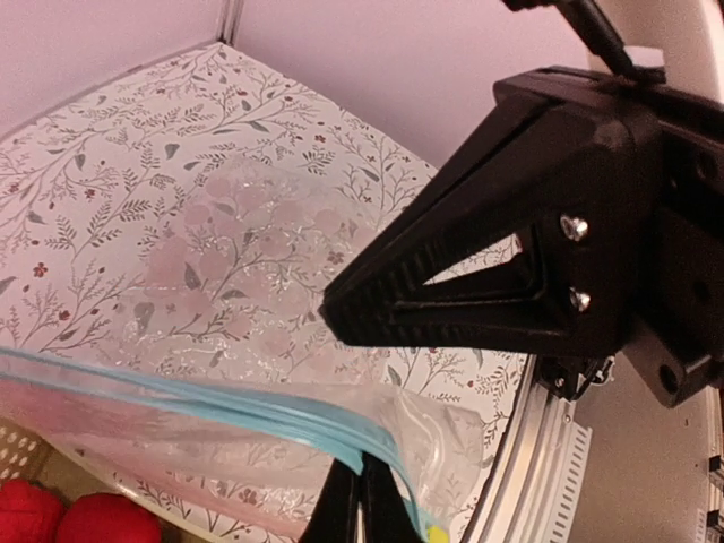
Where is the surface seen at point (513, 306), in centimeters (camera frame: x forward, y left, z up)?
(9.8, -4.2, -1.1)

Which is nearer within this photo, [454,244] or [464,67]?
[454,244]

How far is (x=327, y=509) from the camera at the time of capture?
64mm

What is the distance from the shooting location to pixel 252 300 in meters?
0.358

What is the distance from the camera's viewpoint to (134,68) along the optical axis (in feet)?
1.654

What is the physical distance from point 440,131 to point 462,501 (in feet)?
1.752

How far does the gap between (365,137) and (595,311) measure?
1.754 feet

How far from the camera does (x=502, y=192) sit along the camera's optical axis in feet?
0.232

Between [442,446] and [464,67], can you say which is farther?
[464,67]

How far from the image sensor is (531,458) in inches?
13.97

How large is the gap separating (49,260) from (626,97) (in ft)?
1.425

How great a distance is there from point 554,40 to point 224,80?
503 millimetres

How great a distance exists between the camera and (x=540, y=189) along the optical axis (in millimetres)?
67

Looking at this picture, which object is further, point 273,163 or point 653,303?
point 273,163

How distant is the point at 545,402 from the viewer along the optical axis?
1.326ft

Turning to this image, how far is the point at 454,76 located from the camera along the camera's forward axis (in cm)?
53.5

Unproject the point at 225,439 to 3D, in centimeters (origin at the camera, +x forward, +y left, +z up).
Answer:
(28.0, 10.8, -14.0)

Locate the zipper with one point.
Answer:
(225,403)
